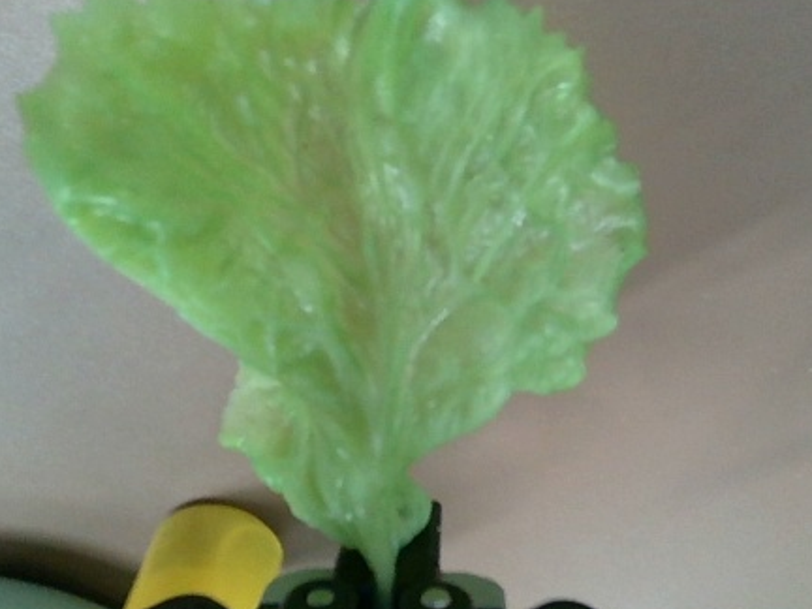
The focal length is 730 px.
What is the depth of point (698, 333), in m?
0.215
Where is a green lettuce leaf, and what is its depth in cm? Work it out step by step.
Location: (350, 258)
Opposite edges: (196, 327), (504, 0)
Apparent size = √((504 - 196)² + (327 - 0)²) = 449 px
Physical size ≈ 8.0 cm
Distance from the camera = focal length · physical size / apparent size = 730 · 8.0 / 449 = 13.0 cm
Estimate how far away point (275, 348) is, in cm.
12.6
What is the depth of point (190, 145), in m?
0.124
